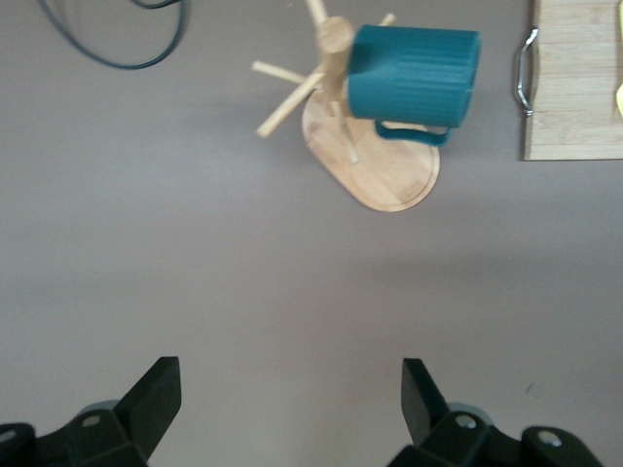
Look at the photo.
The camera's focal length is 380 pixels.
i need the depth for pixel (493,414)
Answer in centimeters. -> 61.0 centimeters
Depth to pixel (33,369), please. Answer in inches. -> 24.6 inches
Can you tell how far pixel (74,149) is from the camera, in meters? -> 0.568 meters
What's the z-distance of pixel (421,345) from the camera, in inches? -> 23.5 inches
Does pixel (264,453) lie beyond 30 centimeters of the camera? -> yep
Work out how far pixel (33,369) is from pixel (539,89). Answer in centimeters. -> 89.4 centimeters
